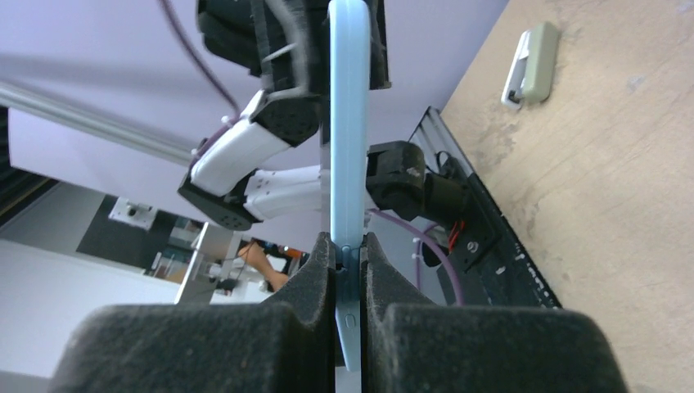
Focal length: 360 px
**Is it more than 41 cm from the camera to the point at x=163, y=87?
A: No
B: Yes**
B

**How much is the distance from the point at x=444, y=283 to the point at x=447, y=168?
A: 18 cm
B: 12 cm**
A

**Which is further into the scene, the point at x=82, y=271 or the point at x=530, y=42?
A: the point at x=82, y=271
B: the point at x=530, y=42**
A

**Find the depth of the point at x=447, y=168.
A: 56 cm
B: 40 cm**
A

